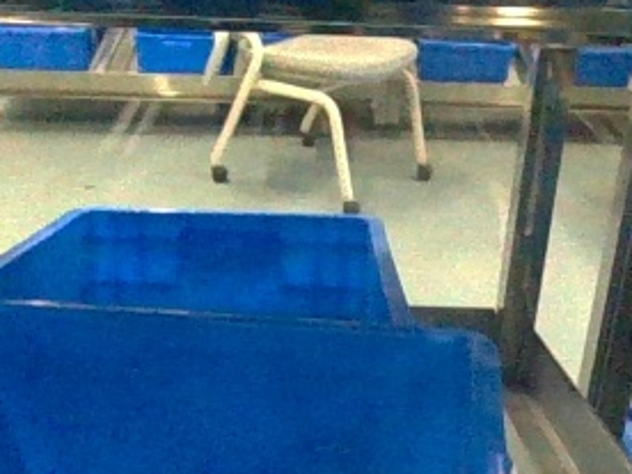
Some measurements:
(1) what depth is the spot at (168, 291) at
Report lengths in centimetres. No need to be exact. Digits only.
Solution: 101
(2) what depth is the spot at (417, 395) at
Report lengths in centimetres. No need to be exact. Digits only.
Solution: 53
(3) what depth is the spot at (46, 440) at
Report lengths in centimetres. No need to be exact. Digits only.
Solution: 58
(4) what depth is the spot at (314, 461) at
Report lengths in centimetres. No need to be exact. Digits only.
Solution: 56
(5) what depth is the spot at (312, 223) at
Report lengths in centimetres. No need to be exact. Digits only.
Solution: 101
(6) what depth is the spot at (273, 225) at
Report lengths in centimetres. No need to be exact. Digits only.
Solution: 101
